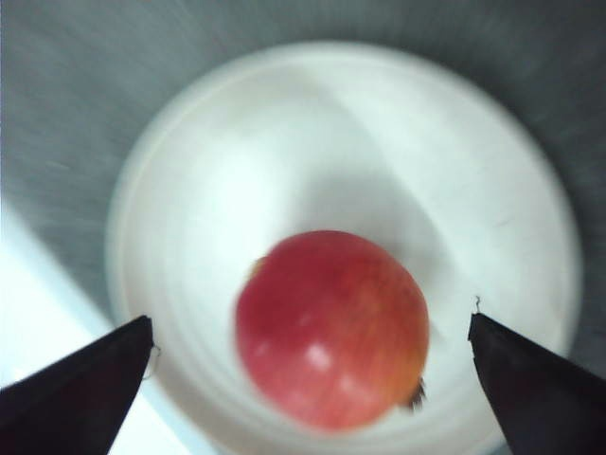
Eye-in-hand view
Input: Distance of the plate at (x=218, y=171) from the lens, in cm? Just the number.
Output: 18.4
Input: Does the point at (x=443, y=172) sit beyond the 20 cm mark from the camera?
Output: No.
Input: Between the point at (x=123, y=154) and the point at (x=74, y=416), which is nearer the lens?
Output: point at (x=74, y=416)
